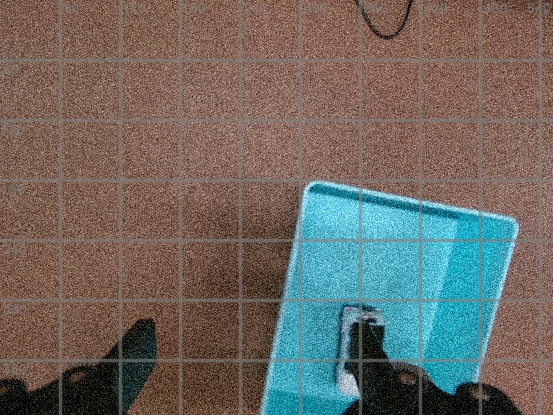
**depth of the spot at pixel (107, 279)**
Roughly 0.463 m

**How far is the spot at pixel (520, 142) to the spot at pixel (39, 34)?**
Roughly 0.657 m

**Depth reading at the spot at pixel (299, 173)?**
Roughly 0.455 m

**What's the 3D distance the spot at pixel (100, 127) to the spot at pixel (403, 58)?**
Roughly 0.414 m

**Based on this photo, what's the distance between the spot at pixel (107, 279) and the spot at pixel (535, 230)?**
Roughly 0.608 m

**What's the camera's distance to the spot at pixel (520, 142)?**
Roughly 0.459 m

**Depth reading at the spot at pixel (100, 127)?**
Roughly 0.441 m

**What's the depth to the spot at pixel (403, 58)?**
Roughly 0.443 m

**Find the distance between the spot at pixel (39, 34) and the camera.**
Roughly 0.427 m

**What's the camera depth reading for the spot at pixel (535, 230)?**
Roughly 0.472 m

